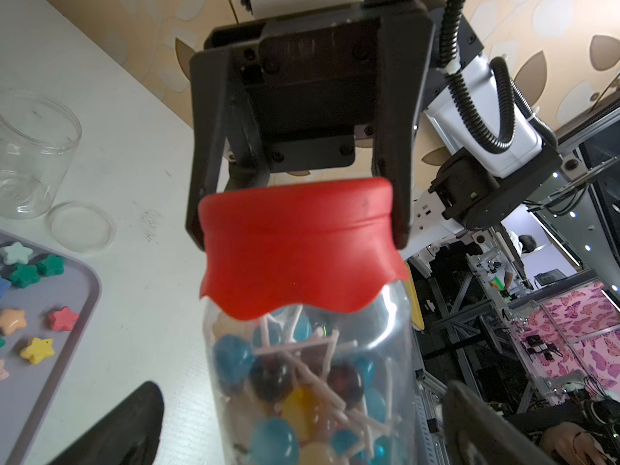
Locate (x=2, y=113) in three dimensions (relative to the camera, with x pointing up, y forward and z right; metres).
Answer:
(0.097, 0.240, -0.267)

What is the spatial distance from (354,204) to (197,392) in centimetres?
37.5

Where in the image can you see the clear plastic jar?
(311,379)

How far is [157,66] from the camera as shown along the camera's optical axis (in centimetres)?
61.5

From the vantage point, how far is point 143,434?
8.2 cm

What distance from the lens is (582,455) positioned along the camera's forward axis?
68.5cm

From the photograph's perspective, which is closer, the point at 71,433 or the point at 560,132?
the point at 71,433

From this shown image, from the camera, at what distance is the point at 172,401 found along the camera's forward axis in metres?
0.327

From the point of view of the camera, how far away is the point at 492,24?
558mm

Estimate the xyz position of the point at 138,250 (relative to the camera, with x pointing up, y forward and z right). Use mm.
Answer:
(-24, 391, -242)

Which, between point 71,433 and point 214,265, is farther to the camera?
point 71,433

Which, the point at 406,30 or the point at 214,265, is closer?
the point at 214,265

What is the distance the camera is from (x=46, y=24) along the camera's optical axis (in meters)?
0.470

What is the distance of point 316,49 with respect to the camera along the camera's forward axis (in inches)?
5.14

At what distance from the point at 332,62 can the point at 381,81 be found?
0.112ft

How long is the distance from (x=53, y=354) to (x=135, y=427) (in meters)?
0.277

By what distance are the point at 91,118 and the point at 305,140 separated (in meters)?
0.454

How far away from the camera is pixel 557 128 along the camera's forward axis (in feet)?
2.211
